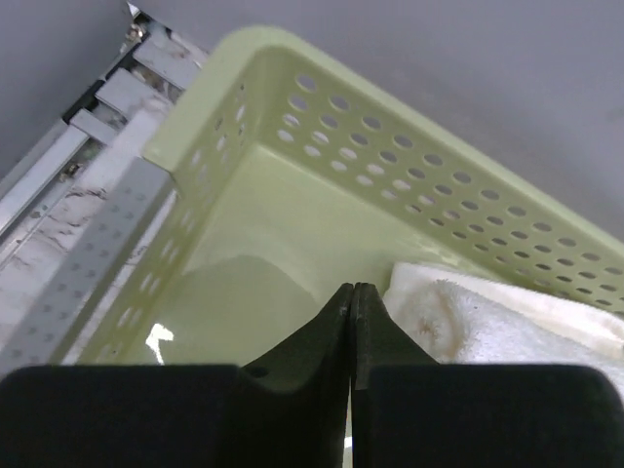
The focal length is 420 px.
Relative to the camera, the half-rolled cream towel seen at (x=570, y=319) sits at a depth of 234 mm.
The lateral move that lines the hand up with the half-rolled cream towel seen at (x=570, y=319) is 116 mm to the right.
